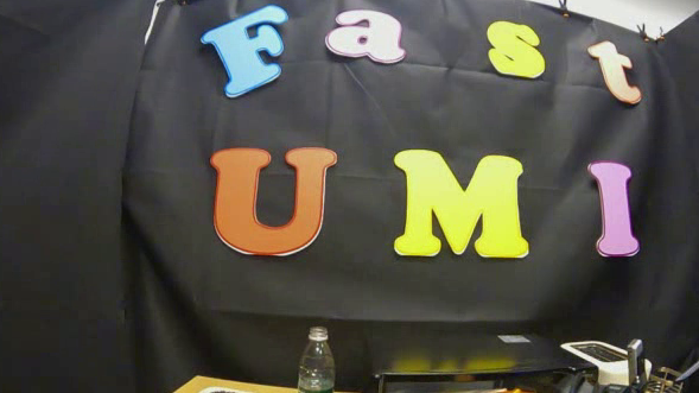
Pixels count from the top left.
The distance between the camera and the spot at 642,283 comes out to 0.758 m.
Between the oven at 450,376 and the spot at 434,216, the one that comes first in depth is the oven at 450,376.
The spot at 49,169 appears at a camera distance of 0.579 m.
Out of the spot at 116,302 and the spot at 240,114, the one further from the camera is the spot at 240,114.
